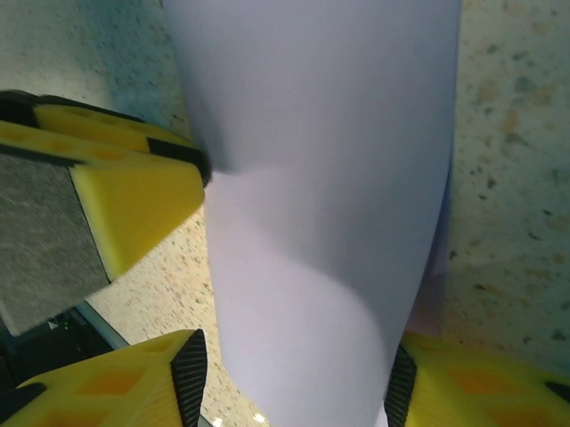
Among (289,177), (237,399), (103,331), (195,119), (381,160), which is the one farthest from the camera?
(103,331)

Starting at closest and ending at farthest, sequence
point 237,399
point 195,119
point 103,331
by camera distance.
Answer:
point 195,119 < point 237,399 < point 103,331

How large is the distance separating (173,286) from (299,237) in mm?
115

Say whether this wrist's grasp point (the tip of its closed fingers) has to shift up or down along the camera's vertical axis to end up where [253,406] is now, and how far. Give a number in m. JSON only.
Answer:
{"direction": "down", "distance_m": 0.063}

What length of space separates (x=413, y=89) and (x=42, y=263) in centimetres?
10.3

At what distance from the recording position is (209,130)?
5.08 inches

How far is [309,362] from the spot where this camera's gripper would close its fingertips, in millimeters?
43

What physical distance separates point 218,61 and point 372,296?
0.09 metres

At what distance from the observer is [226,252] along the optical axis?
0.481ft

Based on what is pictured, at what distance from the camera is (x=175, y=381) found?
7.2cm

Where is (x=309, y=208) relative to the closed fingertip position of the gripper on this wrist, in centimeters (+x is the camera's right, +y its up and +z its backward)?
(0.6, 3.7, -1.3)

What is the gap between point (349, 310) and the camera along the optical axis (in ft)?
0.35

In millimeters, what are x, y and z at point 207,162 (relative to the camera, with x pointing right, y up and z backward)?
(-31, 21, -136)

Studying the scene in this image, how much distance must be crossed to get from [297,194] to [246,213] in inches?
1.11

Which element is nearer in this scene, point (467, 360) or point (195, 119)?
point (467, 360)

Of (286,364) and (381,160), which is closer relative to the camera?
(381,160)

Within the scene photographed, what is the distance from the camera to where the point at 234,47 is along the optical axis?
107mm

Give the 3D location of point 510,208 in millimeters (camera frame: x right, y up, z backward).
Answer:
(45, 2, -69)

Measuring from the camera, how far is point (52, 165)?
8.4 cm

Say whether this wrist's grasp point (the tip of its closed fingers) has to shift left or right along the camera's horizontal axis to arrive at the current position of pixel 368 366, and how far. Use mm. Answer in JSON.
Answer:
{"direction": "right", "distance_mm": 24}

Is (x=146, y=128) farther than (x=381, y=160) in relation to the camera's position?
Yes

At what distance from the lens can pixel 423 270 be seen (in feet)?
0.28

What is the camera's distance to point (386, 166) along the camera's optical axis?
0.08m

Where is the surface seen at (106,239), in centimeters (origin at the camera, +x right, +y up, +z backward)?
(-4.8, -0.6, -9.3)

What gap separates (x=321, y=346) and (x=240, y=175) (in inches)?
2.62

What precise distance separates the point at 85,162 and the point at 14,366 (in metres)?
0.40

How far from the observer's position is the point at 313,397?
0.444 ft
